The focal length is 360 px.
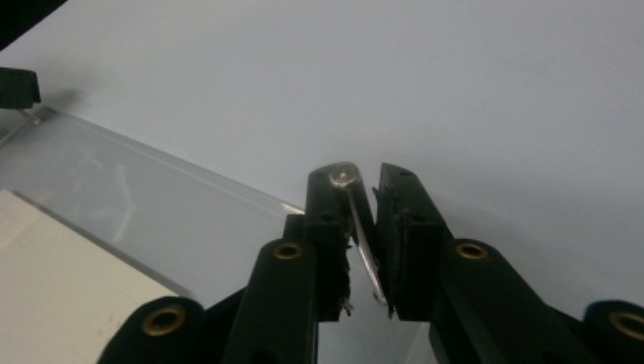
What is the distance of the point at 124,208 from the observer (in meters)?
0.196

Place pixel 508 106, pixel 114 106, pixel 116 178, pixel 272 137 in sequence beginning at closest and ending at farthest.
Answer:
1. pixel 508 106
2. pixel 272 137
3. pixel 116 178
4. pixel 114 106

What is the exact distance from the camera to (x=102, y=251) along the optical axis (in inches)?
7.21

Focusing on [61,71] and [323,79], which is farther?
[61,71]

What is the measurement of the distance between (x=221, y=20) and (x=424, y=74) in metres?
0.187

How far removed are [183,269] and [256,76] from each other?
5.03 inches

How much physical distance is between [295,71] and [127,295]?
150mm

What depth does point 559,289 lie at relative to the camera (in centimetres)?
11.1

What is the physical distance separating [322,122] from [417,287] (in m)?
0.122

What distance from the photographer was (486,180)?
0.139 m

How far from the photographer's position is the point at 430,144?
6.17 inches

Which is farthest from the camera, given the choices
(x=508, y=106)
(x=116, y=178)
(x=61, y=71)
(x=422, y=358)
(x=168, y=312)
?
(x=61, y=71)

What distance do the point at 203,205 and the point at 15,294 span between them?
110 millimetres

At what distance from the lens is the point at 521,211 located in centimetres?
12.8

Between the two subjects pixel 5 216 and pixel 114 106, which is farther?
pixel 114 106

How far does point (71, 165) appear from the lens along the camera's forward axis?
237 millimetres

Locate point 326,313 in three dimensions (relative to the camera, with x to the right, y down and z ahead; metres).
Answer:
(0.001, 0.030, 0.081)

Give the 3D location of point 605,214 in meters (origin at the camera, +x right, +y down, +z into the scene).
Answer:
(0.095, 0.011, 0.119)

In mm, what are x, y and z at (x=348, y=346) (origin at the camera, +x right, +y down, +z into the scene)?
(9, 56, 122)

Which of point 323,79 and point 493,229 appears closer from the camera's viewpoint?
point 493,229

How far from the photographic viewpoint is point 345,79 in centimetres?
19.9

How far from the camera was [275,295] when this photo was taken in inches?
2.42

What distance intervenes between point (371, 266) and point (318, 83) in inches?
5.50
